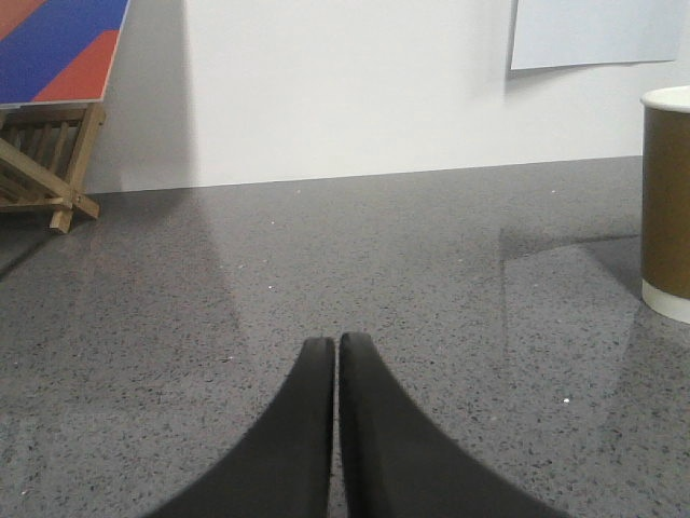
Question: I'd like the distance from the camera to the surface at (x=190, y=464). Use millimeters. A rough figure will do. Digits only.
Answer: 238

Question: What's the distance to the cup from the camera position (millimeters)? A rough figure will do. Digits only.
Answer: 314

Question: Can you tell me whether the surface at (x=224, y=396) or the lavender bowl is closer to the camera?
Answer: no lavender bowl in this image

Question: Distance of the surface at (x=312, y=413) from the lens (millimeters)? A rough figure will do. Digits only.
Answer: 84

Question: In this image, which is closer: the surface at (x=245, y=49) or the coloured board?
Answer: coloured board

